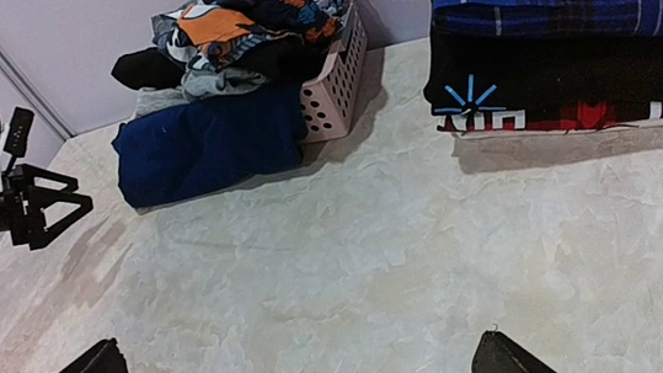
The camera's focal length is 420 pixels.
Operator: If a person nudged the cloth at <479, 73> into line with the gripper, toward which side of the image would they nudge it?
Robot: Left.
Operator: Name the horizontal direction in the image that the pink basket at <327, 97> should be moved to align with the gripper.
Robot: Left.
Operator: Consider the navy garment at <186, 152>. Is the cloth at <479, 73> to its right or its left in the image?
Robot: Right.
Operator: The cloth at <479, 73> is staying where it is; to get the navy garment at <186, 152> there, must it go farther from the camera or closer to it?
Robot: Closer.
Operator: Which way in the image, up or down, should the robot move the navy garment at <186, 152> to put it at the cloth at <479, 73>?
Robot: Up.
